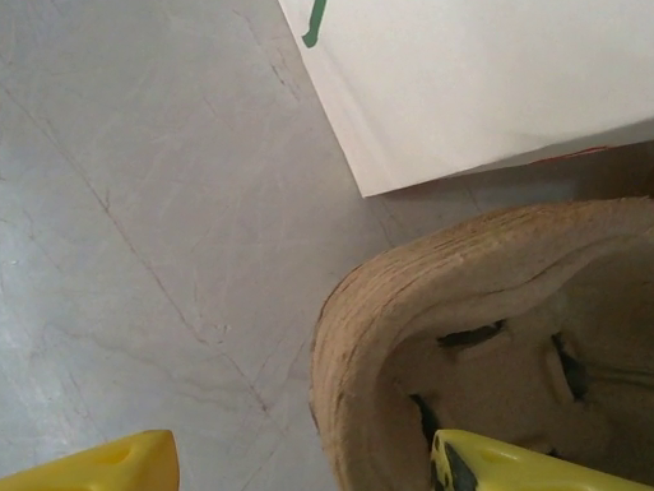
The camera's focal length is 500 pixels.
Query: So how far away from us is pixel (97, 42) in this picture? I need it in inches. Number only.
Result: 7.0
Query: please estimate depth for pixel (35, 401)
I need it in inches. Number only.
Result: 7.1
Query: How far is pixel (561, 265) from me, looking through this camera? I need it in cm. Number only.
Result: 11.1
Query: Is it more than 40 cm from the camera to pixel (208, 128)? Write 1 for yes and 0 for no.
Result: 0
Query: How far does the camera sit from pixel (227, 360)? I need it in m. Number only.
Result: 0.190
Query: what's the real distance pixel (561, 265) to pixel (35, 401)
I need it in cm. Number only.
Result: 18.5
